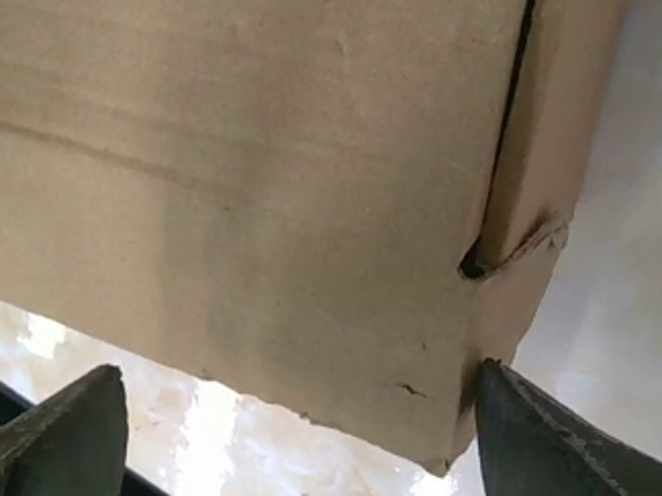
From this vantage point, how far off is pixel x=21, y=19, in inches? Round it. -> 7 in.
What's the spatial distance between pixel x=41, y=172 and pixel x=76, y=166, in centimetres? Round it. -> Straight line: 1 cm.
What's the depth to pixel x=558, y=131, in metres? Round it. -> 0.14 m.
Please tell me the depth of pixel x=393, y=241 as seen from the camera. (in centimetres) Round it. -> 14 cm or so.
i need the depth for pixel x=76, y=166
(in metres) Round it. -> 0.17 m, roughly.
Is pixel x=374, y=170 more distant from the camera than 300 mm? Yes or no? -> No
